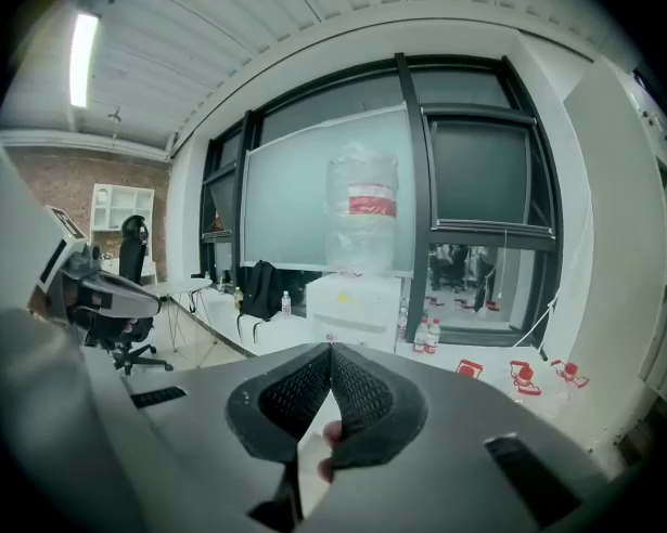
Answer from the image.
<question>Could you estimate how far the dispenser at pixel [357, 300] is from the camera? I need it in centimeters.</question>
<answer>The depth is 47.2 centimeters.</answer>
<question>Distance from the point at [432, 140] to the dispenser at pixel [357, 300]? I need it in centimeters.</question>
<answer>Straight line: 108.2 centimeters.</answer>
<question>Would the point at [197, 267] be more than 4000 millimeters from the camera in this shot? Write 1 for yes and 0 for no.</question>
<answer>0</answer>
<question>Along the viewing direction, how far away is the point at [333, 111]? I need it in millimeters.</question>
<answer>The depth is 1086 millimeters.</answer>
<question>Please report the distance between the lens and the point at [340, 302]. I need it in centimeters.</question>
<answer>The camera is 49.5 centimeters from the point at [340, 302].</answer>
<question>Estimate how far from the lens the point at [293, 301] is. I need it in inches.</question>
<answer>Approximately 57.6 inches.</answer>
